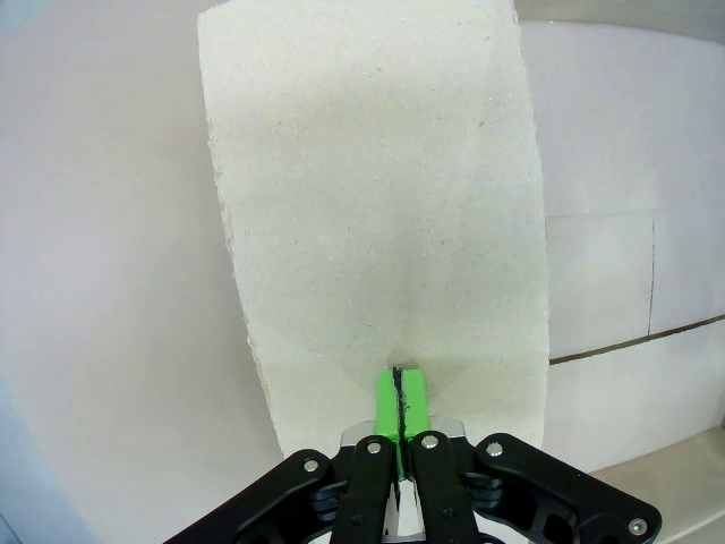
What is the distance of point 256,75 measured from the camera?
120 millimetres

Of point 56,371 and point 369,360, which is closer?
point 369,360

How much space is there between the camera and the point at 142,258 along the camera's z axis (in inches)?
10.18

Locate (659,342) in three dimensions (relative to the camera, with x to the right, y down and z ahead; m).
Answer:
(0.226, 0.050, 0.248)

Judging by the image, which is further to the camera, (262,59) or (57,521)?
(57,521)

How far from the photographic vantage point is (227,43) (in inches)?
4.59

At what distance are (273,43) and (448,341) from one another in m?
0.12

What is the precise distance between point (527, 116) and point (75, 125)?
0.29m

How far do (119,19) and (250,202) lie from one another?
0.22 metres

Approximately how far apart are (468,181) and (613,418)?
0.853ft

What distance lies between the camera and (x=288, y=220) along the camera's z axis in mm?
134

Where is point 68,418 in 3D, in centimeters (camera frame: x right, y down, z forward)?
(-28.2, 13.8, 30.8)

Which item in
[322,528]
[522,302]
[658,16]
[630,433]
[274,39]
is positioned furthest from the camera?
[630,433]

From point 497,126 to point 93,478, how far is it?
1.529 ft

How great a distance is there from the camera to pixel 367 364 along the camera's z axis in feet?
0.48

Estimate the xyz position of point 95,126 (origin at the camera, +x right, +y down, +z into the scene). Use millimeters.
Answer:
(-188, -106, 235)

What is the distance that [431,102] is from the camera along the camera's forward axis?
0.12 m

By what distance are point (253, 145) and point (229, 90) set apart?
0.02 metres

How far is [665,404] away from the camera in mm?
262

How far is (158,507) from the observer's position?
32.8 centimetres

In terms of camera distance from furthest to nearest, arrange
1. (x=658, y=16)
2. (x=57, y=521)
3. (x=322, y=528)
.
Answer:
(x=57, y=521) > (x=658, y=16) > (x=322, y=528)

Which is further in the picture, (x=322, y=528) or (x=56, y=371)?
(x=56, y=371)

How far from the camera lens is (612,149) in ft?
0.72
